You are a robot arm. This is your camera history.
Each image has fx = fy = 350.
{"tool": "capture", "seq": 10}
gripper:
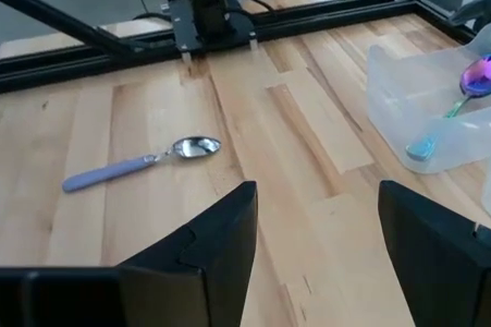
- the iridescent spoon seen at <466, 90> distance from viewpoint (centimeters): 41.9
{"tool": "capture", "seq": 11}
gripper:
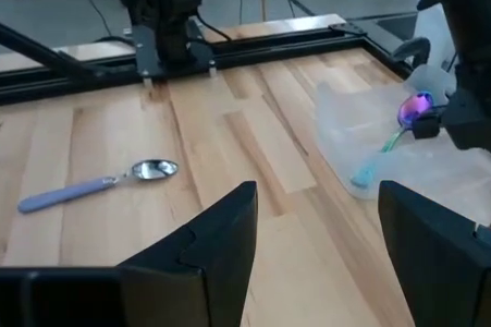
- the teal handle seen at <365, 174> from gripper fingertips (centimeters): 33.3
